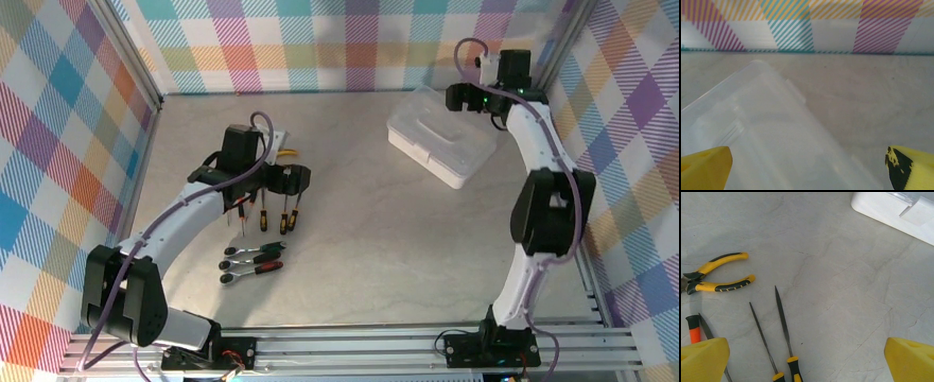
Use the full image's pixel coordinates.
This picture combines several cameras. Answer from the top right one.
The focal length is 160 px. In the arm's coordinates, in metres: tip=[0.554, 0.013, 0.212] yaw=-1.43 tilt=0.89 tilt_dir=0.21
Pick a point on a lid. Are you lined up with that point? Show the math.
Lid: at (760, 134)
Where the gripper would land if lowered straight down: (817, 161)
Error right in the picture: about -0.108 m
Error up in the picture: about 0.049 m
Picture right, in the arm's axes = (cos(yaw), sin(yaw)) = (cos(-1.43), sin(-1.43)) = (0.140, -0.990)
Picture up, in the arm's axes = (-sin(yaw), cos(yaw)) = (0.990, 0.140)
Move = error right * picture right + error up * picture up = -0.108 * (0.140, -0.990) + 0.049 * (0.990, 0.140) = (0.033, 0.114) m
Goal = tip + move = (0.554, 0.013) + (0.033, 0.114) = (0.587, 0.127) m
Distance to move = sqrt(0.033^2 + 0.114^2) = 0.119 m
Lined up (within 0.02 m)? 0.119 >= 0.02, so no
